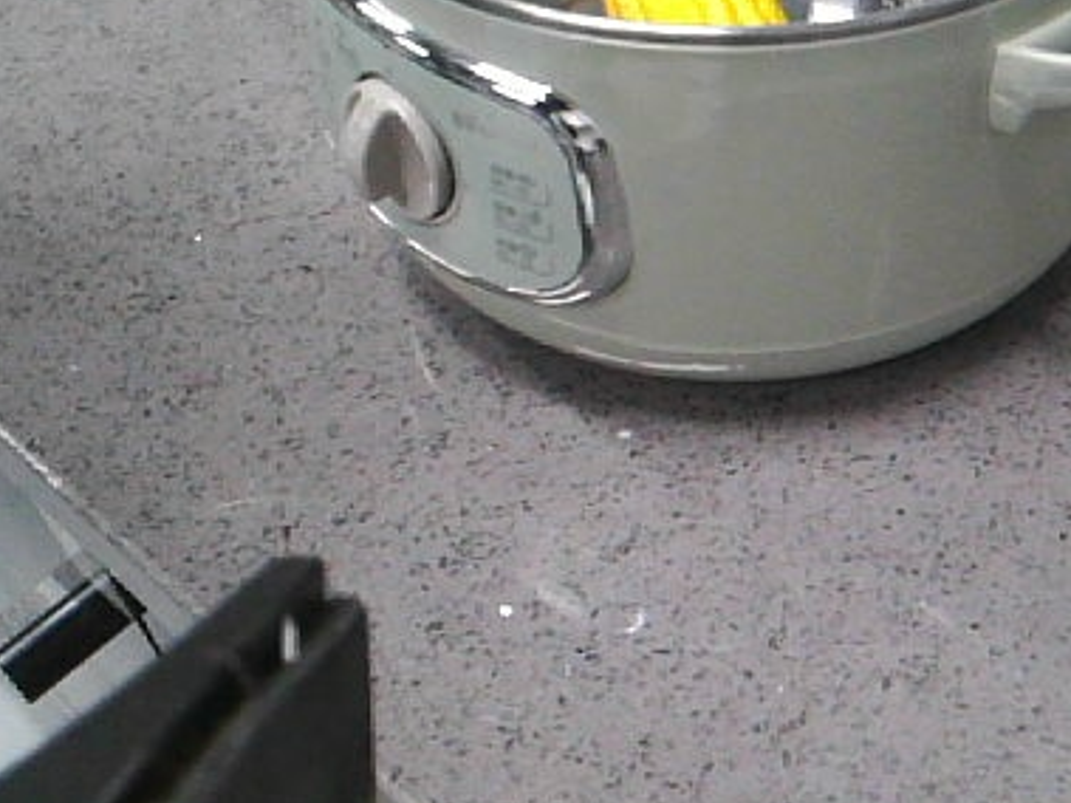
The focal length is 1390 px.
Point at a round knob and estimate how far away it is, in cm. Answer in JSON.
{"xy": [391, 148], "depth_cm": 35.4}
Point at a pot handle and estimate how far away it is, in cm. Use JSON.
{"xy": [1032, 77], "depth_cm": 32.2}
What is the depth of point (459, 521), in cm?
37.7
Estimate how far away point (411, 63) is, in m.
0.337
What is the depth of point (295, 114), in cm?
50.6
